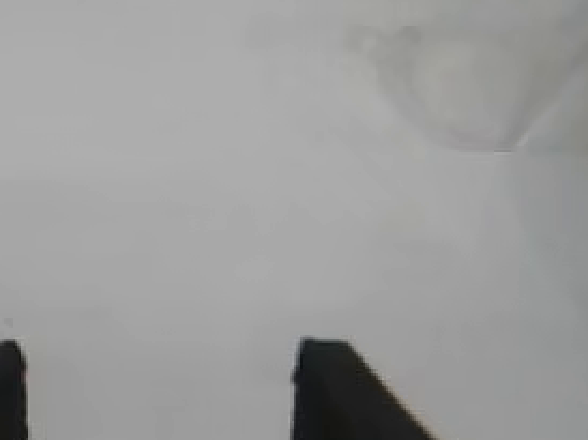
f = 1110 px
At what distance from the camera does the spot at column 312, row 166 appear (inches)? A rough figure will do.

17 inches

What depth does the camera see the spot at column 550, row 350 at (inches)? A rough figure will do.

16 inches

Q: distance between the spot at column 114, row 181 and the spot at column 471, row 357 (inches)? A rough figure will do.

5 inches

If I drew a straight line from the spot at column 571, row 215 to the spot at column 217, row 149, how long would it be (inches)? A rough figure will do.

5 inches

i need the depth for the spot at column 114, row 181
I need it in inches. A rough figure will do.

16 inches

